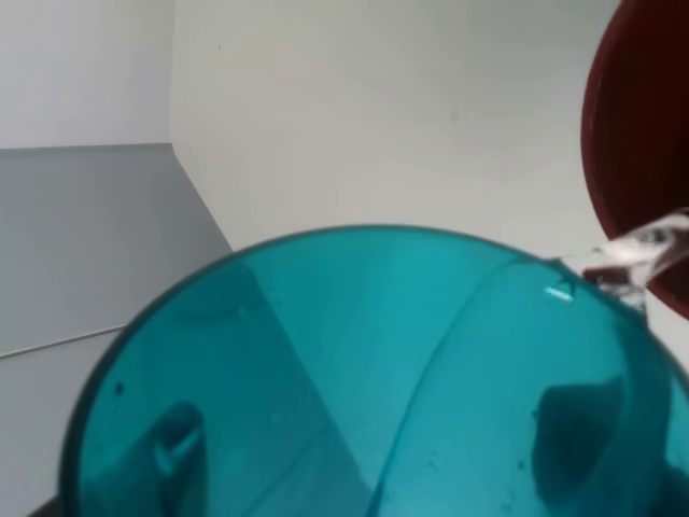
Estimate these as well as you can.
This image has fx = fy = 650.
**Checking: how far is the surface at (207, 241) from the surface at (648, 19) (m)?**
0.552 m

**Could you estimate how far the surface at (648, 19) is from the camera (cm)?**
15.0 cm

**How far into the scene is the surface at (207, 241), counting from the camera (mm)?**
660 mm

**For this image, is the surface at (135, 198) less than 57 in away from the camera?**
yes

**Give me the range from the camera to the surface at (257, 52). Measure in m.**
0.476 m

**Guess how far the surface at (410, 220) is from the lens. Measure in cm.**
35.7 cm

